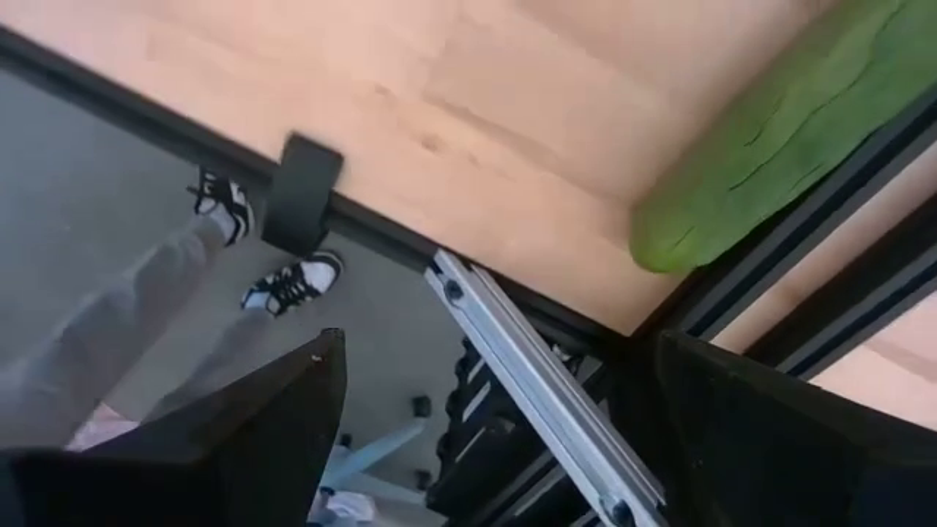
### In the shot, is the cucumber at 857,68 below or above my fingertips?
In the shot, the cucumber at 857,68 is above the fingertips.

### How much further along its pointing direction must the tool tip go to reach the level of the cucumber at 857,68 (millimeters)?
Around 62mm forward.

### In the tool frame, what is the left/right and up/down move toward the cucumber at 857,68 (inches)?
Shift 4.4in right and 2.4in up.

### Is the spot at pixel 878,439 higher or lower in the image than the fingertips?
The spot at pixel 878,439 is lower in the image.

